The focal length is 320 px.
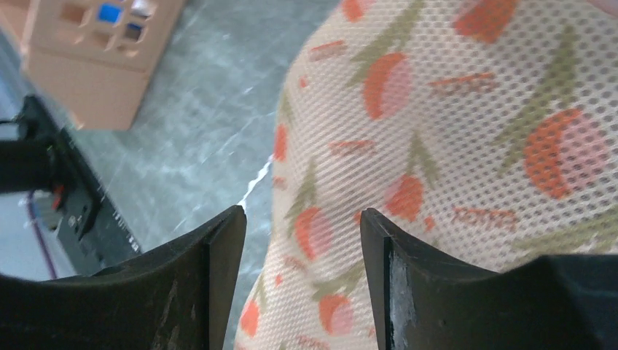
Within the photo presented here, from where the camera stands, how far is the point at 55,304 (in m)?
0.045

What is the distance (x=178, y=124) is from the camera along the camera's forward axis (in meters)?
0.275

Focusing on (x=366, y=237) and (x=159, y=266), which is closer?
(x=159, y=266)

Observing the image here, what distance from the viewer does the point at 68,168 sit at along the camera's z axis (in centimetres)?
36.0

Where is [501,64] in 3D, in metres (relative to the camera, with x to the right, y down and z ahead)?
(0.066, -0.038, 0.111)

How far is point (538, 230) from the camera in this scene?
113 mm

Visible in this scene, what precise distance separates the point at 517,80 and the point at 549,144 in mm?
25

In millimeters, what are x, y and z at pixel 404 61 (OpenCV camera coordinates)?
(37, -46, 129)

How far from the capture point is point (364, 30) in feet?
0.454

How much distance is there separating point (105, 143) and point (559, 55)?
0.386 m

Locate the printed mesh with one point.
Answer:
(437, 109)

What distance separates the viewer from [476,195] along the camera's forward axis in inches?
4.87

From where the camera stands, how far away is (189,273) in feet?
0.274

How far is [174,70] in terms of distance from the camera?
10.69 inches

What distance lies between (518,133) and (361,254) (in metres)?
0.085

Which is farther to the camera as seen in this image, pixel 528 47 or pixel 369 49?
pixel 369 49

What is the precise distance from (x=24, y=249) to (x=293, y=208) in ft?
1.641

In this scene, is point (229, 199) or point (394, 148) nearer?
point (394, 148)
